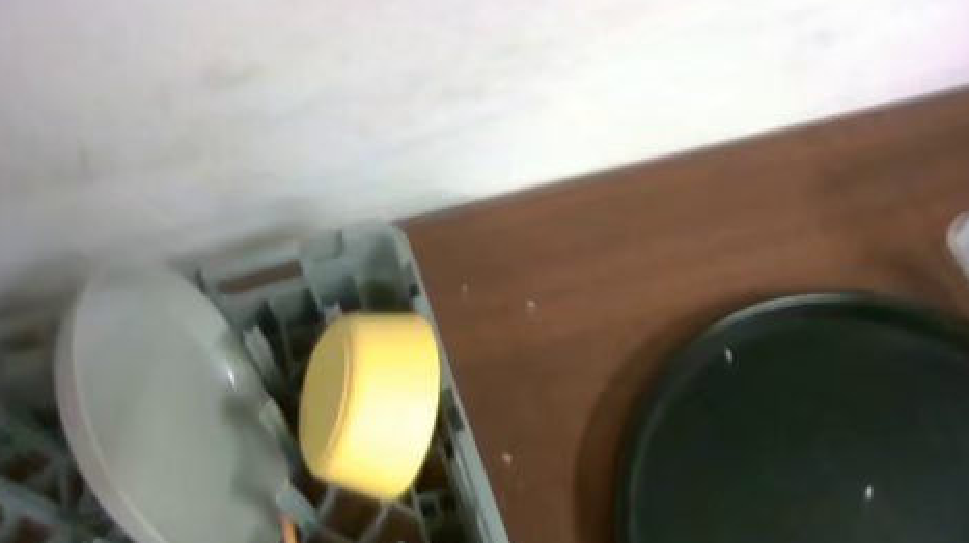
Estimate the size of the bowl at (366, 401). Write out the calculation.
True span ≈ 10.3 cm
Edges: (352, 489), (387, 314)
Span in pixels = √((387 − 352)² + (489 − 314)²) = 178 px
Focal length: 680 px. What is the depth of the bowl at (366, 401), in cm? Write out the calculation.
Depth = focal length × true span ÷ span in pixels = 680 × 10.3 ÷ 178 = 39.3 cm
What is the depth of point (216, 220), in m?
0.53
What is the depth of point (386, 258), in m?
0.47
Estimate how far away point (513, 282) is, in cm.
55.1
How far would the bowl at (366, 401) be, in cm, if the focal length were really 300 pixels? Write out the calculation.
Depth = focal length × true span ÷ span in pixels = 300 × 10.3 ÷ 178 = 17.4 cm
